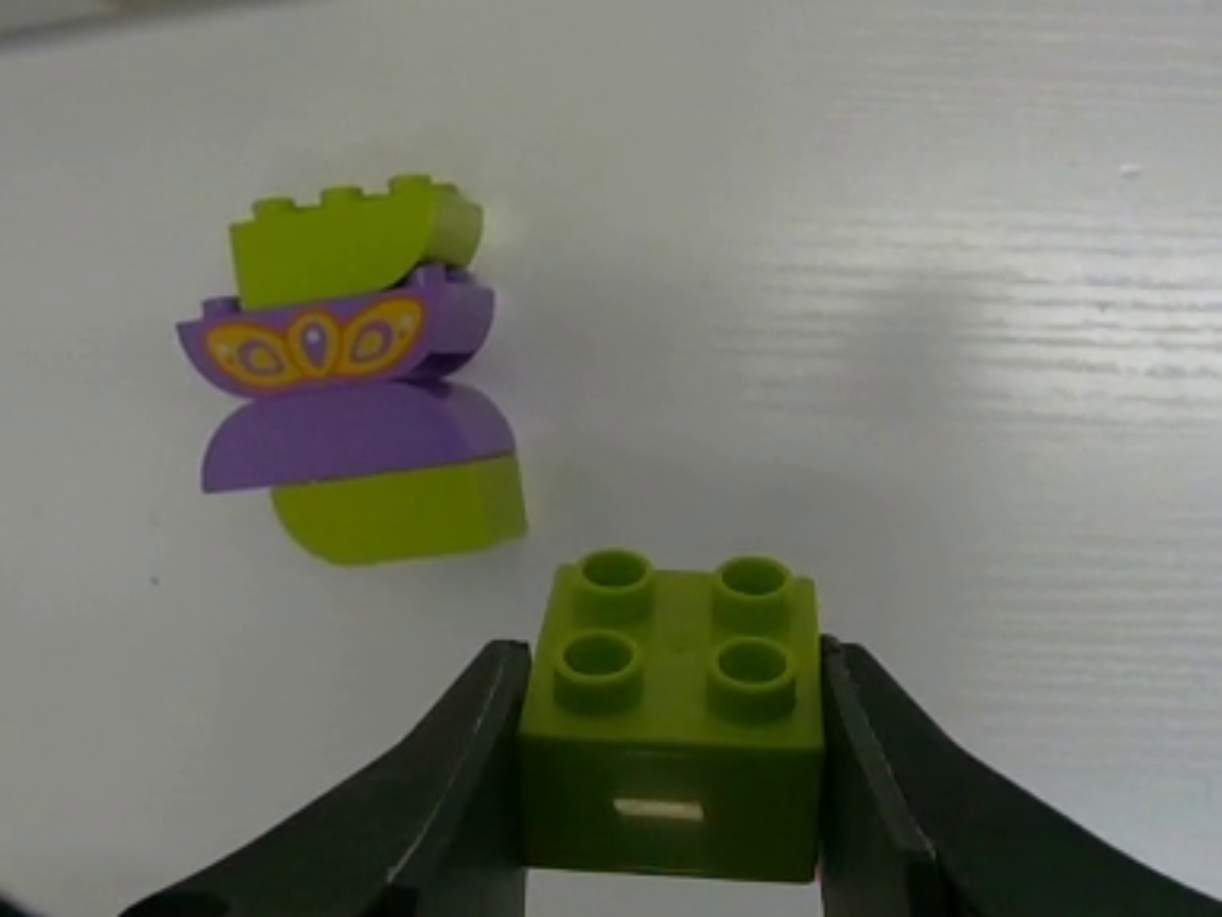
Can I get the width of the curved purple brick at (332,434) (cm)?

Approx. 1.8cm.

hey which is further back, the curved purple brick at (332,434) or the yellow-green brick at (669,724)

The curved purple brick.

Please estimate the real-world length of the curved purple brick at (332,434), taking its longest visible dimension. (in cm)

Approx. 6.4cm.

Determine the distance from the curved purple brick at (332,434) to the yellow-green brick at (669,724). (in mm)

Approx. 166mm.

